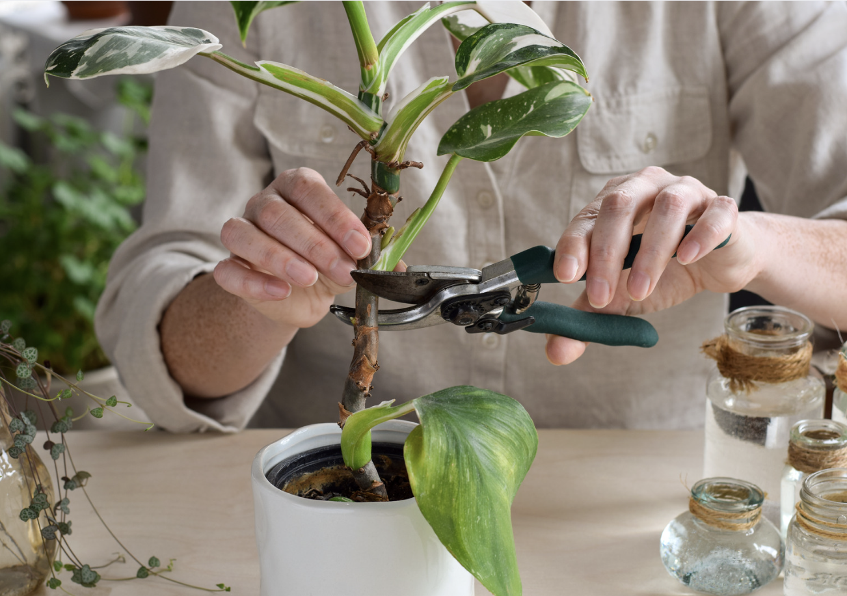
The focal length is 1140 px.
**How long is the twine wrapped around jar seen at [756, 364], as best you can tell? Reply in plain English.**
I'd guess 6.4 centimetres.

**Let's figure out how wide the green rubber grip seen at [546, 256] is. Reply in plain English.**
It measures about 2.0 centimetres.

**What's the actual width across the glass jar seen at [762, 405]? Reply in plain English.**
7.1 centimetres

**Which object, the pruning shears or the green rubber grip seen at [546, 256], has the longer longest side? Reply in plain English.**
The bigger one is the pruning shears.

